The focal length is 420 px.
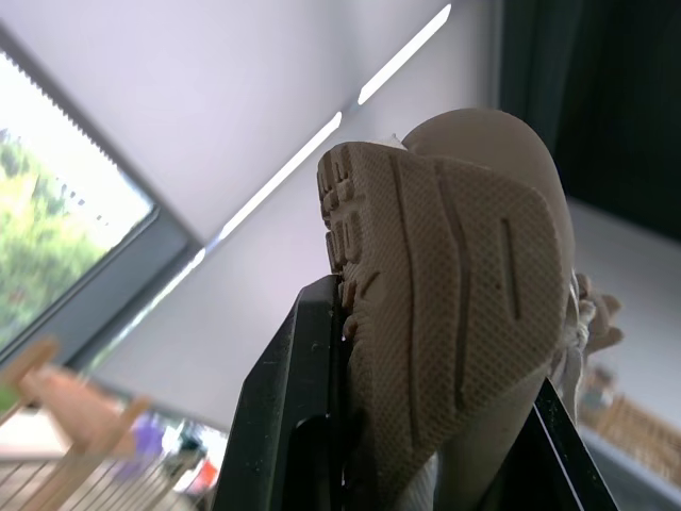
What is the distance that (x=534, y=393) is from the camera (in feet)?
0.20

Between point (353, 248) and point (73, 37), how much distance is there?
3.150 ft

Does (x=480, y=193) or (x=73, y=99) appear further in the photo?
(x=73, y=99)

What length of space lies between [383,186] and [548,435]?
0.04 metres

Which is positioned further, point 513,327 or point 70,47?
point 70,47

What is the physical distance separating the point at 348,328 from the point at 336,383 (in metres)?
0.01

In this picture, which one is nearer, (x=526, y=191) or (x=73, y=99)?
(x=526, y=191)

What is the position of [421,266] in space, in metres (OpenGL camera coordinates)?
(0.012, -0.002, -0.063)

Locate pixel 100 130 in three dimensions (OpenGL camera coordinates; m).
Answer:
(-0.507, 0.261, -0.873)

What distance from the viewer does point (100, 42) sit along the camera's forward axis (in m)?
0.81

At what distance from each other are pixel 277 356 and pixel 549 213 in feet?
0.15

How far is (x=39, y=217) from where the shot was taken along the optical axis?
0.99 meters

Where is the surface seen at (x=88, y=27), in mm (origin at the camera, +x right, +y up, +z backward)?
(-481, 431, -787)

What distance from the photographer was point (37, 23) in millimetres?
747

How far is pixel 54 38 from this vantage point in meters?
0.77

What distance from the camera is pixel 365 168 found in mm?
71

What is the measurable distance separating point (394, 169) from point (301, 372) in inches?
1.35

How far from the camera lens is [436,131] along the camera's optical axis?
75 mm

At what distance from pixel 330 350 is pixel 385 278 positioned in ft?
0.05

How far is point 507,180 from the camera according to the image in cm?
6.1

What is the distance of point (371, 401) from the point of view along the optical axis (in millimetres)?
61
